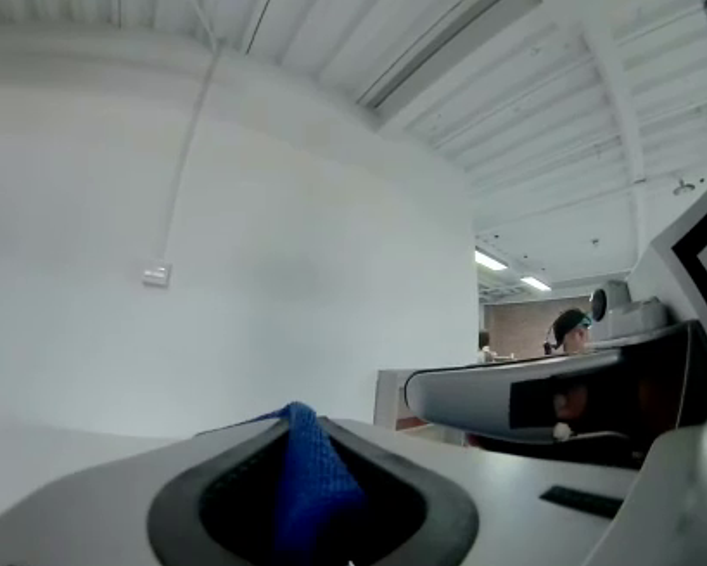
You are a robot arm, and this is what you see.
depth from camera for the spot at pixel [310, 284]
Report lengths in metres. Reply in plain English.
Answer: The distance between the lens and the spot at pixel [310, 284] is 1.055 m.
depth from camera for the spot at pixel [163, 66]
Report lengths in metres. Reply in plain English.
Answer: The distance between the lens and the spot at pixel [163, 66] is 0.803 m.
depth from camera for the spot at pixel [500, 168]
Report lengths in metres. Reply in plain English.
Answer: The distance between the lens and the spot at pixel [500, 168] is 1.864 m.
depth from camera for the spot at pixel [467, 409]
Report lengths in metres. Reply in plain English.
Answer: The distance between the lens and the spot at pixel [467, 409] is 0.113 m.
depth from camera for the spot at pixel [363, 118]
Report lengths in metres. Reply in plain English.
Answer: The distance between the lens and the spot at pixel [363, 118] is 1.431 m.
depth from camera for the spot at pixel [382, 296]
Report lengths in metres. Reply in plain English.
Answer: The distance between the lens and the spot at pixel [382, 296] is 1.264 m.
